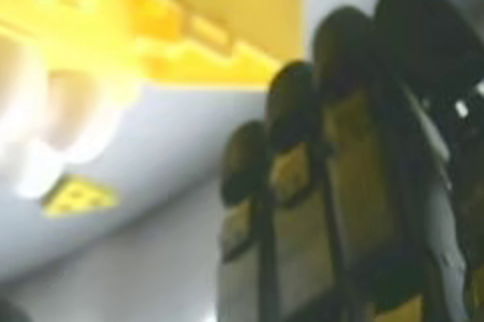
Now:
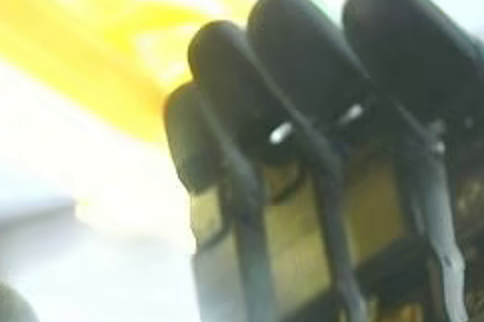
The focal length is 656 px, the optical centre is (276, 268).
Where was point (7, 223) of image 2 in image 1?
[11, 283]
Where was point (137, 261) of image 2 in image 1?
[126, 296]
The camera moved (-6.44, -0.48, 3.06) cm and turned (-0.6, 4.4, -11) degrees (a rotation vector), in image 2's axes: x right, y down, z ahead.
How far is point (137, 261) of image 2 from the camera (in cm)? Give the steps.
Match in image 1: (126, 296)
Lens distortion: small
Without the rotation = (126, 296) rotated by (0.6, -4.4, 11) degrees = (70, 255)
Shift in x = 70 - 137 = -67 px
Pixels from centre = 70 - 276 = -206 px
Depth = (focal length * move right - pixels from centre * move ahead) / shift = (656 * (-6.44) - (-206) * 3.06) / (-67) = (-4224.64 - (-630.36)) / (-67) = -3594.28 / (-67) = 53.6 cm
